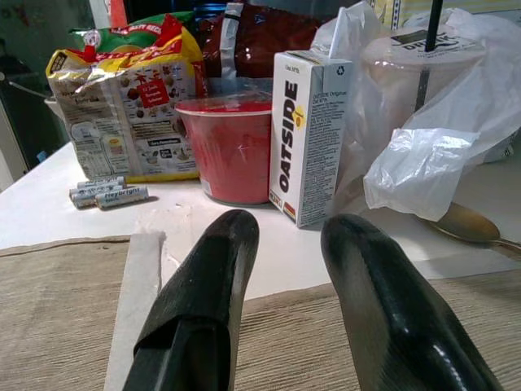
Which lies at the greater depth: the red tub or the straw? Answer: The red tub.
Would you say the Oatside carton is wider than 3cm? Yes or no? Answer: Yes.
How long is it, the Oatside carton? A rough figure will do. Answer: 12cm.
